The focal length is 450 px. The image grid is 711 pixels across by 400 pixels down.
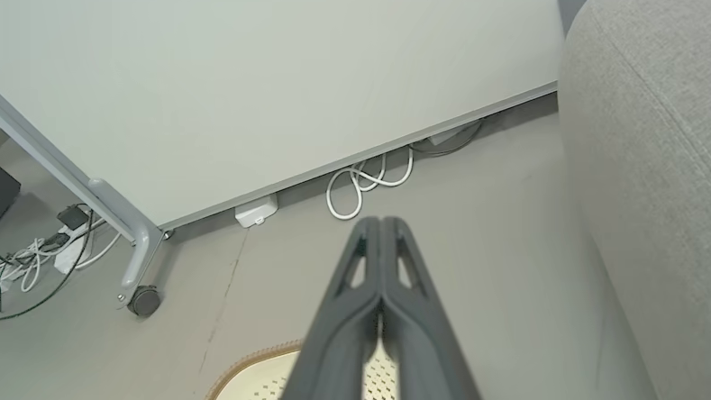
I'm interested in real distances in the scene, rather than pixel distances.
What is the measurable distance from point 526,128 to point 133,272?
84.2cm

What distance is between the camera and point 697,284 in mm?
220

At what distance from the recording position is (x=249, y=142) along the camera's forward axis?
85.6 cm

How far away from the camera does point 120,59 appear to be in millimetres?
748

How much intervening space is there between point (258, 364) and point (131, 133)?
55.3cm

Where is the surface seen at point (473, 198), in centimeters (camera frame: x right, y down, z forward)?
(20.3, -0.2, 75.4)

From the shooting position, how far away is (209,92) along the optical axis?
78.6cm

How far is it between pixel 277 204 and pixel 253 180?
0.329 feet

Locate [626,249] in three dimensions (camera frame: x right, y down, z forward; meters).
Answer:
(0.207, 0.038, 0.321)

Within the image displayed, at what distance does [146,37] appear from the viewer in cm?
72.3

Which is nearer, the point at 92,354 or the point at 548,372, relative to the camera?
the point at 548,372

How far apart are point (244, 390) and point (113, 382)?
1.515ft

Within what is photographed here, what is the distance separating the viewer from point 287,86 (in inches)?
30.47

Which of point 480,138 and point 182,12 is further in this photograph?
point 480,138

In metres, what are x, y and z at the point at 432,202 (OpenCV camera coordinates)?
(0.139, 0.004, 0.793)

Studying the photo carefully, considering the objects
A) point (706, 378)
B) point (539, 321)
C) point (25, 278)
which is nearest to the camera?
point (706, 378)

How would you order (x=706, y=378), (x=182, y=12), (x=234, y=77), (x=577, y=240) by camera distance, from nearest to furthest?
(x=706, y=378) < (x=577, y=240) < (x=182, y=12) < (x=234, y=77)

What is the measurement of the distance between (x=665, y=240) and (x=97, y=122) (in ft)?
2.949

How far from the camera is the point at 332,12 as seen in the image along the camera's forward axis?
2.252ft

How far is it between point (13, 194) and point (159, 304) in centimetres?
147.5

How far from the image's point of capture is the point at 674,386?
0.267 meters

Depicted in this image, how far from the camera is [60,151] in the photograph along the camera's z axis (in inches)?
34.99

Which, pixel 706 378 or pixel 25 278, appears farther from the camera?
pixel 25 278
